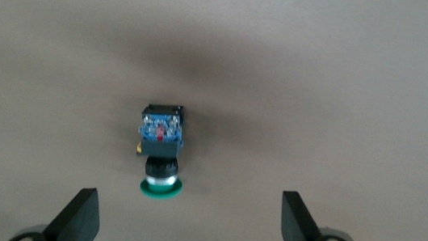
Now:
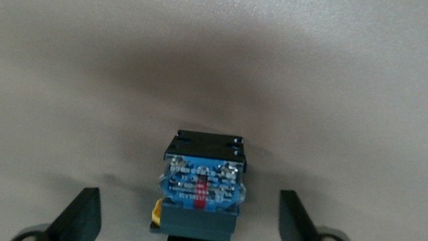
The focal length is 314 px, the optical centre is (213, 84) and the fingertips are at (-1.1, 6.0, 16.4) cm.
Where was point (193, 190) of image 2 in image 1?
[156, 132]
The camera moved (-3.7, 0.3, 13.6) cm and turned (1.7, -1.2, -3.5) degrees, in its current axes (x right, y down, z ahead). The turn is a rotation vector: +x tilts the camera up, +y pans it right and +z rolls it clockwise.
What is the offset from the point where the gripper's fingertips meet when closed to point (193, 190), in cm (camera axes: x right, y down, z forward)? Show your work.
Match in image 1: (156, 132)
Lens distortion: small
Without the rotation = (156, 132) rotated by (-1.7, 1.2, 3.5) degrees = (159, 138)
Shift in y = 138 - 190 = -52 px
Pixels from centre = 138 - 84 = 54 px
Depth = (focal length × move down - pixels from centre × move ahead) / shift = (314 × 0.3 - 54 × 13.6) / (-52) = (94.2 - 734.4) / (-52) = -640.2 / (-52) = 12.3 cm
Right of the camera = (x - centre x) × depth / focal length = (193 - 213) × 12.3 / 314 = -0.8 cm
Down from the camera = (y - centre y) × depth / focal length = (190 - 84) × 12.3 / 314 = 4.2 cm
Offset = (right, down, depth) - fingertips = (-0.8, 4.2, 12.3) - (-1.1, 6.0, 16.4) = (0.3, -1.8, -4.1) cm
Between the fingers? no
